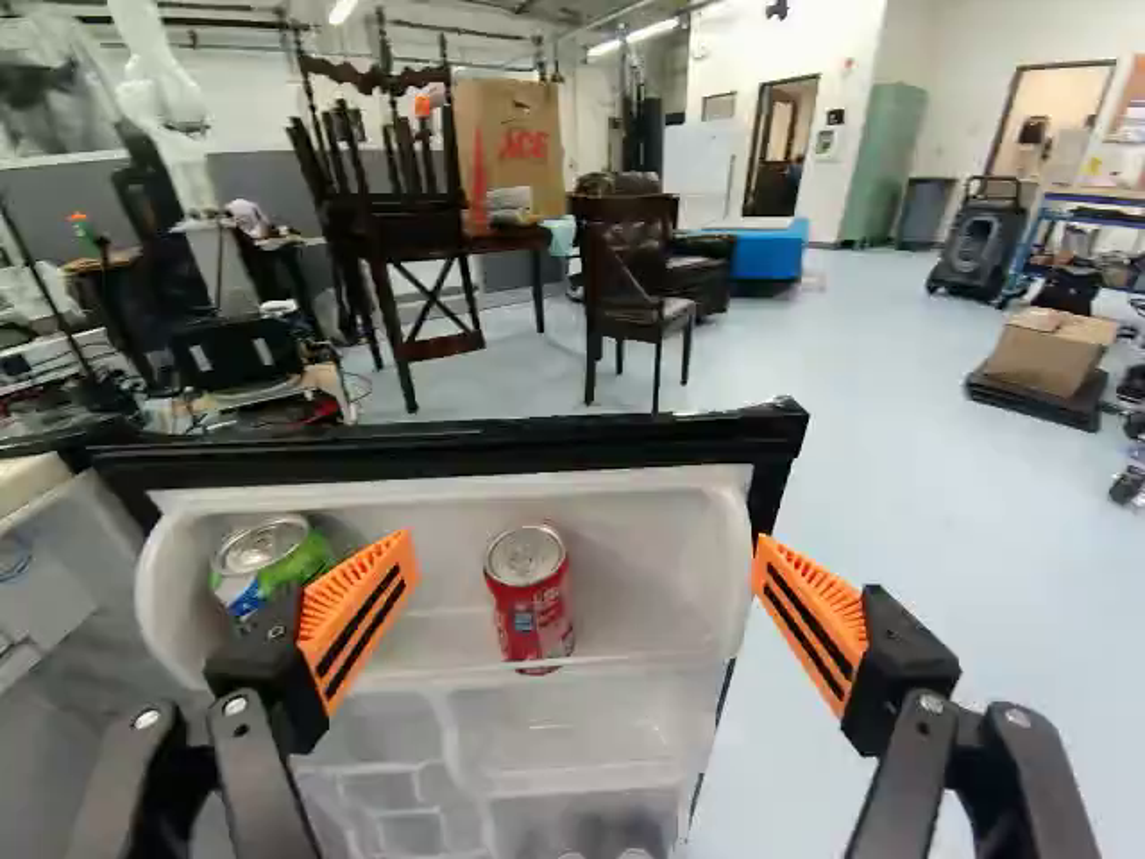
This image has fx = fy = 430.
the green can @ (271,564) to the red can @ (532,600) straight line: 15.7 cm
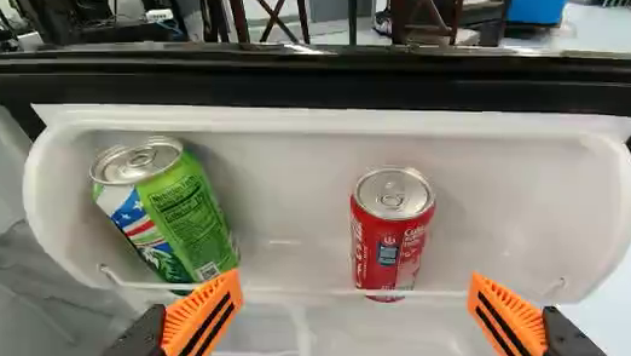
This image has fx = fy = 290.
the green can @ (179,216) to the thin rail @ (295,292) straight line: 9.8 cm
